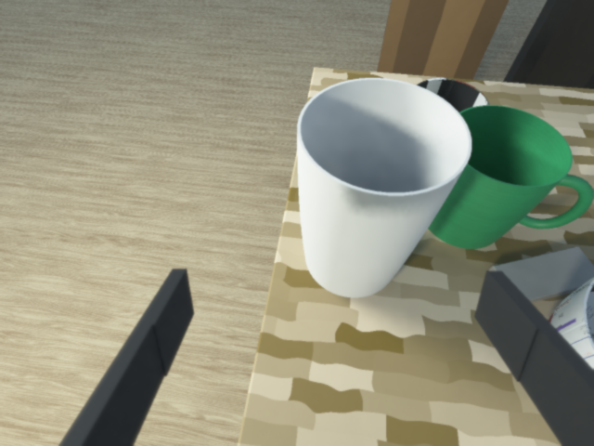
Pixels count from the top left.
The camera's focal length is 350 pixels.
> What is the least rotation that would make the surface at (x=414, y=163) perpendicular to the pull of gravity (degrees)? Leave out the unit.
88
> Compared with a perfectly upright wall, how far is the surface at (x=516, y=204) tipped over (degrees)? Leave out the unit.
1
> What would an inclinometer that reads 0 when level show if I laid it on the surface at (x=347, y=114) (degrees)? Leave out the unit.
89
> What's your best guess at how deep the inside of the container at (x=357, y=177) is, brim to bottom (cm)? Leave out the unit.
15.3
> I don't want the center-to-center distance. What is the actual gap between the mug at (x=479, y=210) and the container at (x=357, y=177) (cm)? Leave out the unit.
3.2
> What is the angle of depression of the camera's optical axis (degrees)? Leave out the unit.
56
